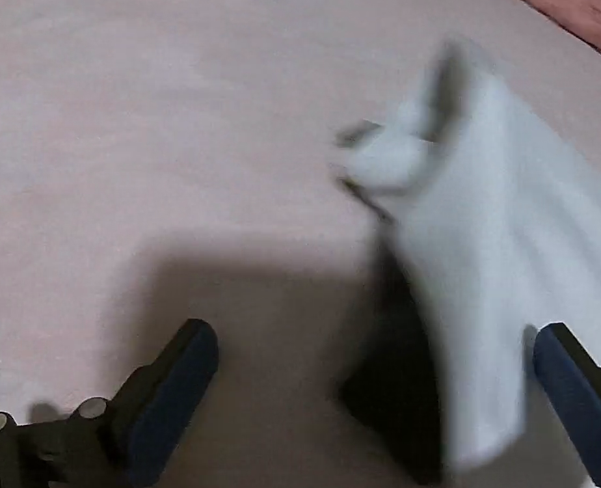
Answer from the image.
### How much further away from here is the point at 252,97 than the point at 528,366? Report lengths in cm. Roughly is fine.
8 centimeters

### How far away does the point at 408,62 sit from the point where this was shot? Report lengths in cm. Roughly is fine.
25 centimeters

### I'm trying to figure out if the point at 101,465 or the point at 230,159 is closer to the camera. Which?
the point at 101,465

